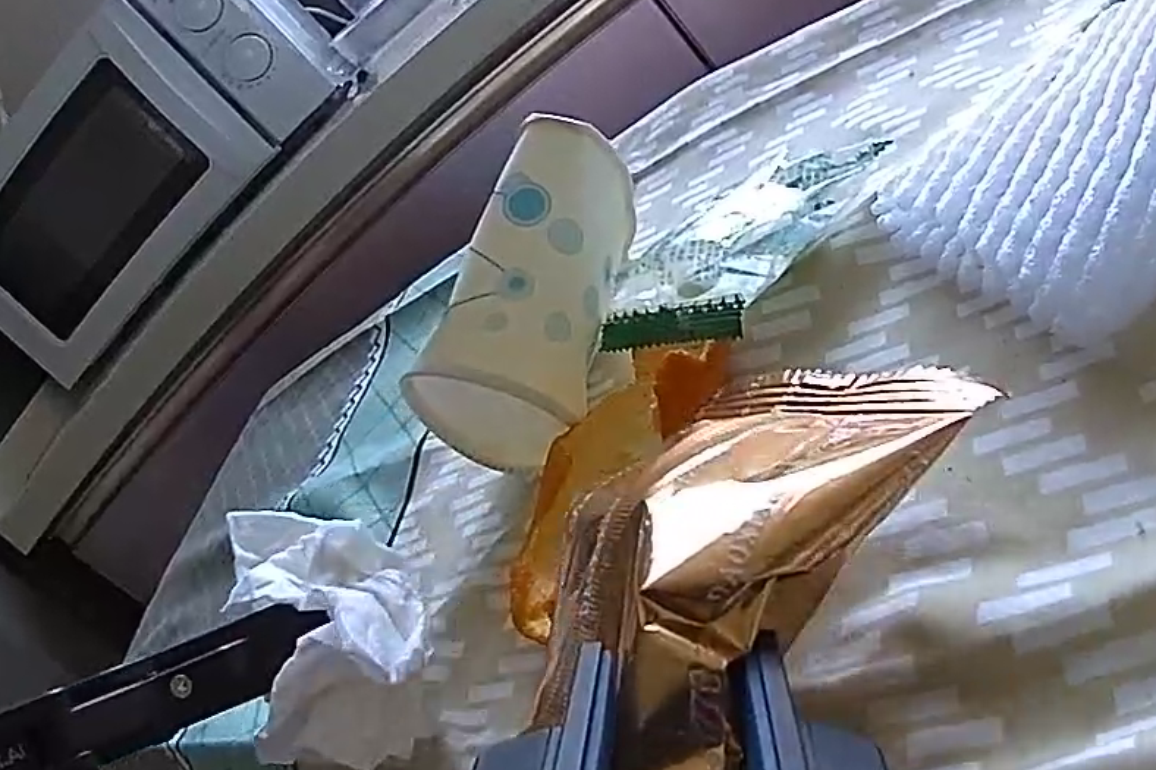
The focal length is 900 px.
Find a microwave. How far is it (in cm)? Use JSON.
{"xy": [129, 150], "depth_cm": 74.6}
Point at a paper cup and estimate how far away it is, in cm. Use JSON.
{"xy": [496, 382], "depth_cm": 22.5}
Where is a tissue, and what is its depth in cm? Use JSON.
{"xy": [341, 700], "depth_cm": 19.0}
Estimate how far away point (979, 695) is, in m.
0.13
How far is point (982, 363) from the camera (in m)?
0.18
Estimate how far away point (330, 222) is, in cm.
65.9
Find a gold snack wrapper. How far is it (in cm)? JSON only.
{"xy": [723, 541], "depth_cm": 12.2}
